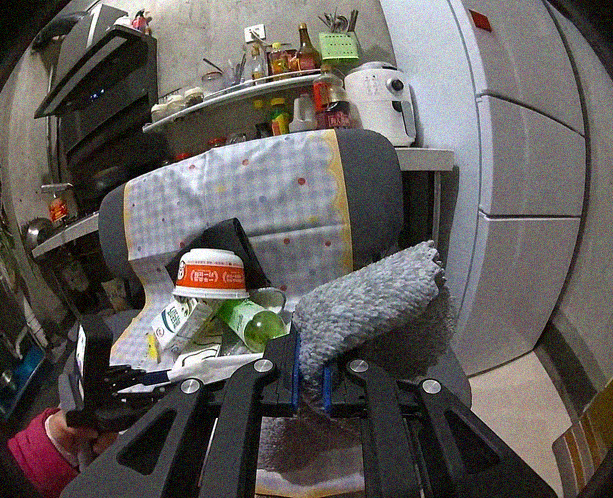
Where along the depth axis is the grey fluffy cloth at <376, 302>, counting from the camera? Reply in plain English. I'd estimate 10 cm.
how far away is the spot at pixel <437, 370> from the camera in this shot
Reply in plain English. 27 cm.
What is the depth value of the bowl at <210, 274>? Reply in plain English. Roughly 34 cm from the viewpoint.
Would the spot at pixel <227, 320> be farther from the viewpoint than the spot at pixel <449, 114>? no
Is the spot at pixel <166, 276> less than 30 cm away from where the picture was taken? no
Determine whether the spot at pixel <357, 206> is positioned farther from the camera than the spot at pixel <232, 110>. no
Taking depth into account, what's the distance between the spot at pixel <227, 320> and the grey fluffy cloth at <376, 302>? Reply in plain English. About 32 cm.
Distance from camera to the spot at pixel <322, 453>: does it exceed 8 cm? yes
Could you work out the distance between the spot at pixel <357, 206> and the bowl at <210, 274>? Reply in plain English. My estimate is 30 cm.
